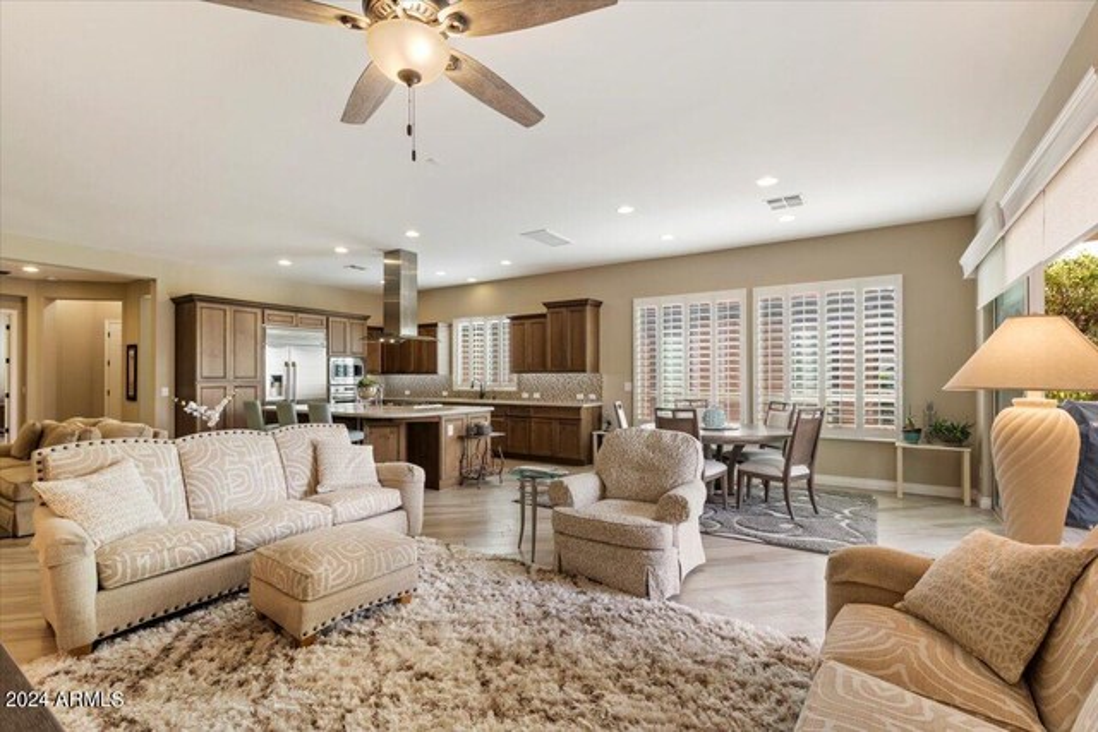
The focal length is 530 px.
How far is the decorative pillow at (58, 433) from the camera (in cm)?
450.0
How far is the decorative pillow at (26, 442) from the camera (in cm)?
487.9
